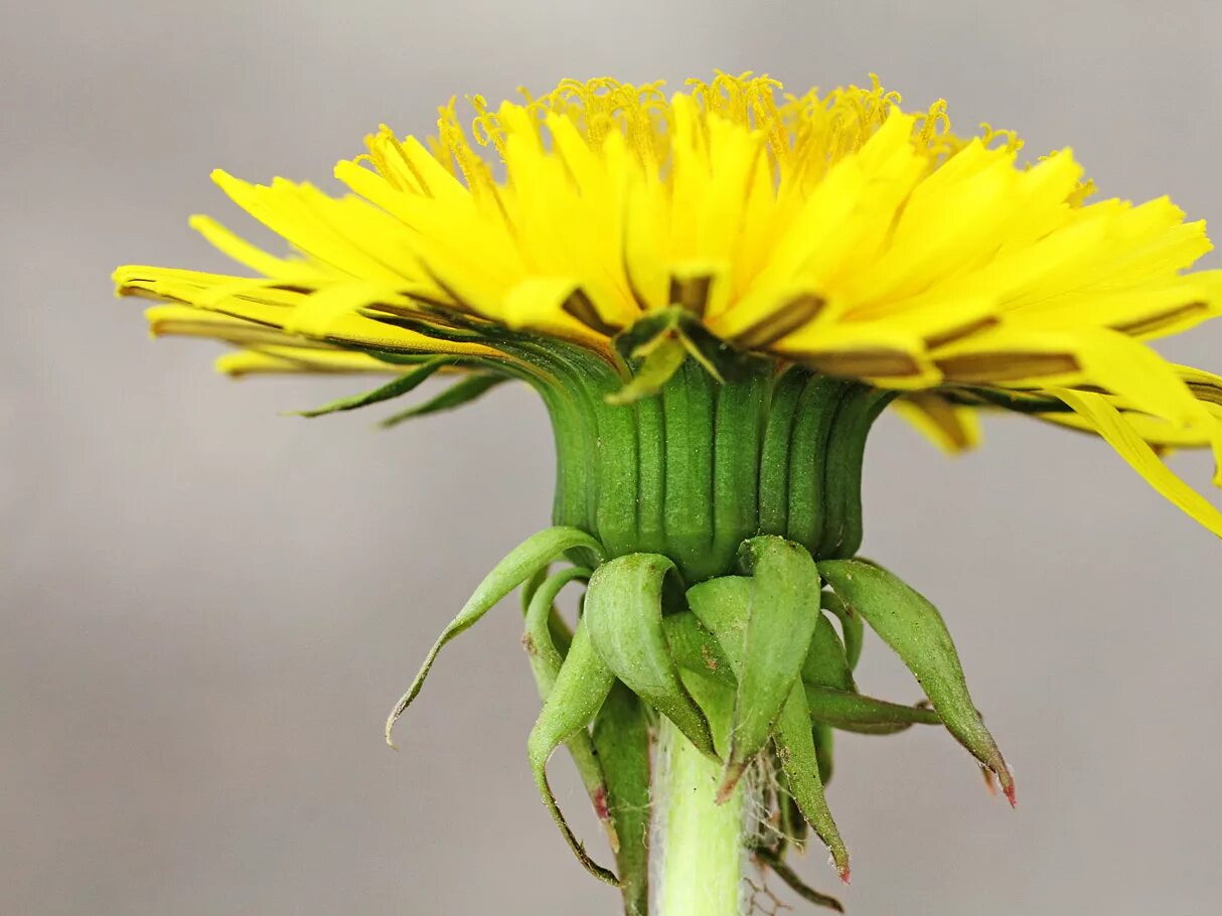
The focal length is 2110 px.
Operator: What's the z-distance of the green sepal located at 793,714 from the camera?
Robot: The green sepal located at 793,714 has a depth from the camera of 0.072 metres.
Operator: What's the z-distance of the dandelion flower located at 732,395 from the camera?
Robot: The dandelion flower located at 732,395 has a depth from the camera of 0.075 metres.
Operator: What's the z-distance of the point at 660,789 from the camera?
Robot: The point at 660,789 has a depth from the camera of 0.079 metres.
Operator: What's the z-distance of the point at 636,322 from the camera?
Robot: The point at 636,322 has a depth from the camera of 0.068 metres.
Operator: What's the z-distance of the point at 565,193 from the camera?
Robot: The point at 565,193 has a depth from the camera of 0.068 metres.
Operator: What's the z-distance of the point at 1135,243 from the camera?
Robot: The point at 1135,243 has a depth from the camera of 0.075 metres.
